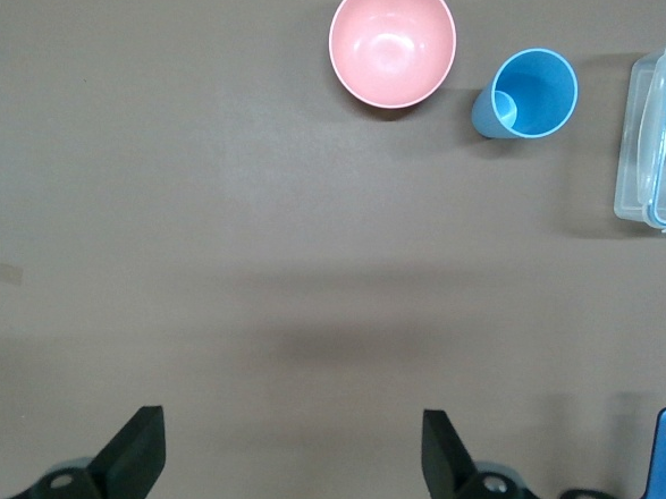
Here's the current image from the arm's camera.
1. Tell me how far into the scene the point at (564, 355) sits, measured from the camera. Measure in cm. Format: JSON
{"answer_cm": 56.5}
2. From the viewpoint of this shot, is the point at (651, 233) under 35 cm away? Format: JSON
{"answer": false}
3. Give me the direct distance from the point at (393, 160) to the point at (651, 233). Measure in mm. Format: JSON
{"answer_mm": 336}
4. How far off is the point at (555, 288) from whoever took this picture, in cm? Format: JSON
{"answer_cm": 55.5}
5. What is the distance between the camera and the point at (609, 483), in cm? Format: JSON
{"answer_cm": 58.8}
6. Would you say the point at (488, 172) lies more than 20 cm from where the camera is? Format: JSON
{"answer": true}
